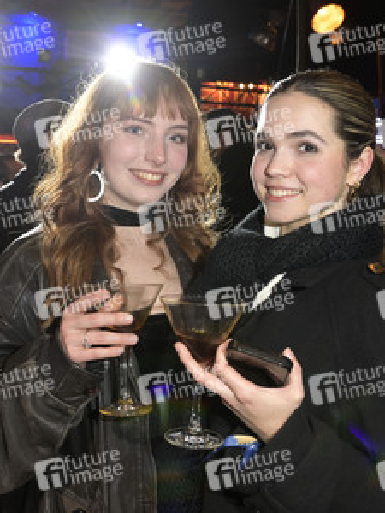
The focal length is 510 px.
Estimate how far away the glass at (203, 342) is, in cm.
60.5
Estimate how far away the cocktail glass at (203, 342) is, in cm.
60.5
